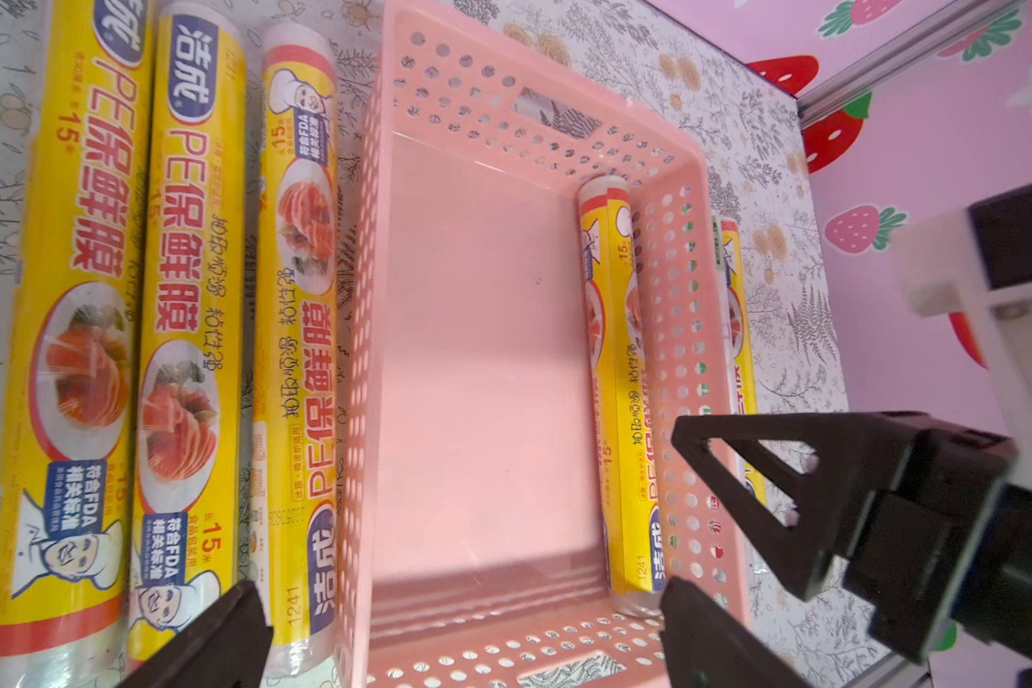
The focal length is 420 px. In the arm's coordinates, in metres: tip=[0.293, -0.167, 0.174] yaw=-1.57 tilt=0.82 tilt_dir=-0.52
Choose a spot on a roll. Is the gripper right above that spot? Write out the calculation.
Roll: at (292, 524)
Where the gripper would land: (376, 537)
Offset right in the image ≈ -0.027 m
Offset up in the image ≈ 0.000 m
Image right, in the arm's axes = (cos(yaw), sin(yaw)) = (cos(-1.57), sin(-1.57)) = (0.001, -1.000)
Image up, in the arm's axes = (-sin(yaw), cos(yaw)) = (1.000, 0.001)
Move = offset right * image right + offset up * image up = -0.027 * (0.001, -1.000) + 0.000 * (1.000, 0.001) = (0.000, 0.027) m
New position = tip + move = (0.293, -0.167) + (0.000, 0.027) = (0.293, -0.140) m
Length of the move = sqrt(0.000^2 + 0.027^2) = 0.027 m
Lined up (within 0.02 m)? 0.027 >= 0.02, so no
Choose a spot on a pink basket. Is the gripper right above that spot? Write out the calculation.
Pink basket: at (478, 620)
Where the gripper would land: (376, 537)
Offset right in the image ≈ 0.090 m
Offset up in the image ≈ -0.065 m
Image right, in the arm's axes = (cos(yaw), sin(yaw)) = (cos(-1.57), sin(-1.57)) = (0.001, -1.000)
Image up, in the arm's axes = (-sin(yaw), cos(yaw)) = (1.000, 0.001)
Move = offset right * image right + offset up * image up = 0.090 * (0.001, -1.000) + (-0.065) * (1.000, 0.001) = (-0.065, -0.090) m
New position = tip + move = (0.293, -0.167) + (-0.065, -0.090) = (0.228, -0.257) m
Length of the move = sqrt((-0.065)^2 + (-0.090)^2) = 0.111 m
Lined up (within 0.02 m)? 0.111 >= 0.02, so no
